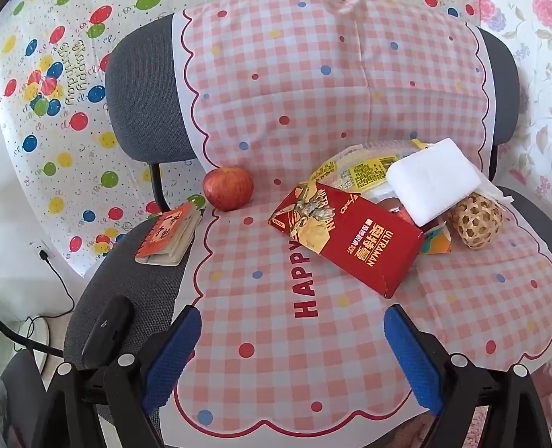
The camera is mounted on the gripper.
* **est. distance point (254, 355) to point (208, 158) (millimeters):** 320
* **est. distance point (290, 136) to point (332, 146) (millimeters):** 70
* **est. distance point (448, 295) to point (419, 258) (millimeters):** 57
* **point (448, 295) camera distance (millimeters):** 208
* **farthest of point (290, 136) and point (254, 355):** point (290, 136)
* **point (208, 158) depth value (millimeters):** 401
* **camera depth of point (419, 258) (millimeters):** 251
